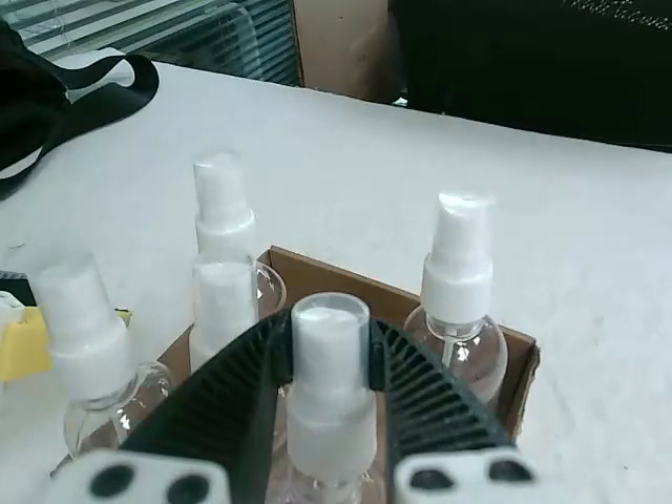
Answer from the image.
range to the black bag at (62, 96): 52.6 centimetres.
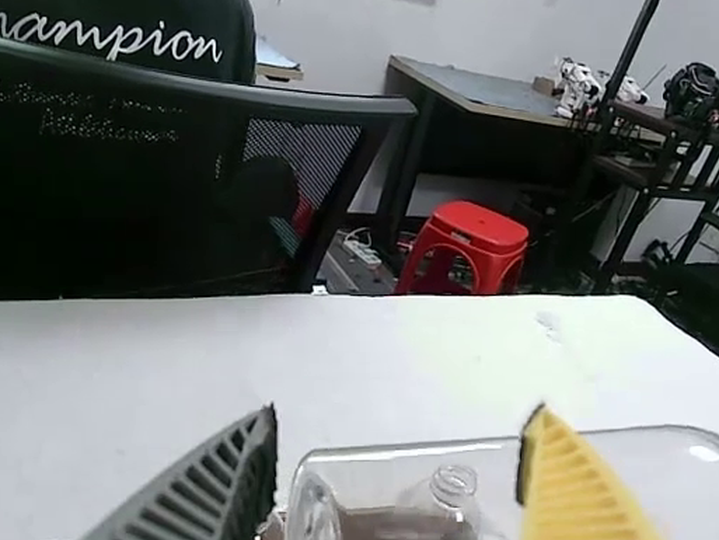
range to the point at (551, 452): 10.6 centimetres.
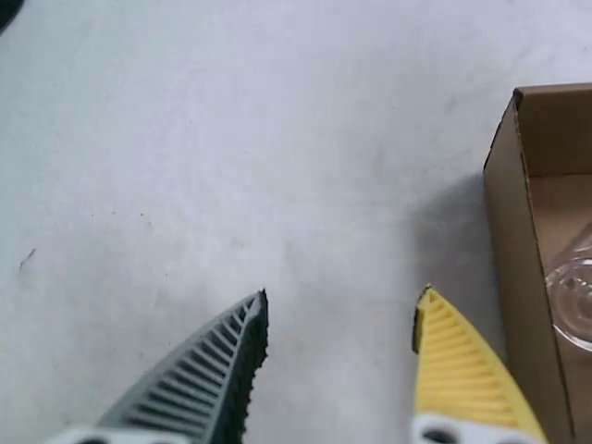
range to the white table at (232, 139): 23.3 centimetres.
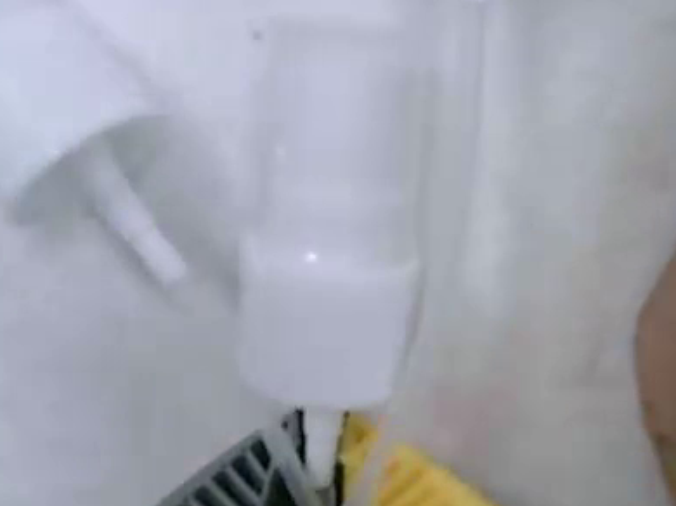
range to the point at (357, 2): 10.6 centimetres.
